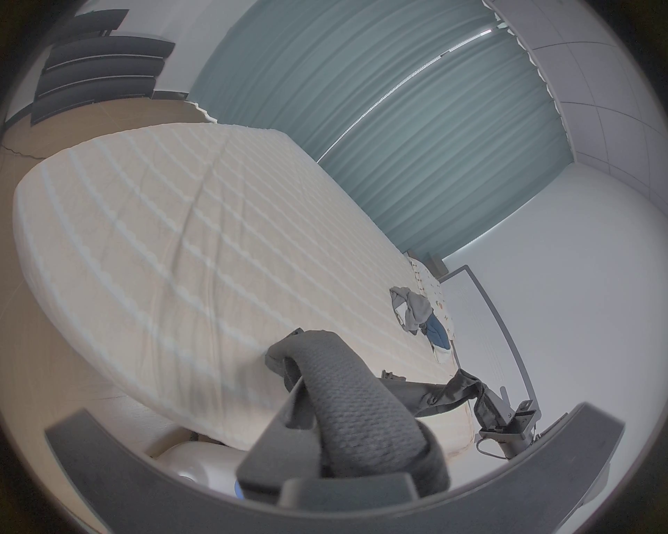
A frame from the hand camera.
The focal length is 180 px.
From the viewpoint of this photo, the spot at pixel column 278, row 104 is 1.20 m away.
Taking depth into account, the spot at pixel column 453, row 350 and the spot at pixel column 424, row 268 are 0.74 m apart.
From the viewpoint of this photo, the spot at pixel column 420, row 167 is 1.39 m away.
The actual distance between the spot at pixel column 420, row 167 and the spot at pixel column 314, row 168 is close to 0.98 m.
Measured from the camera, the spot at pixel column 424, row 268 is 1.51 m away.
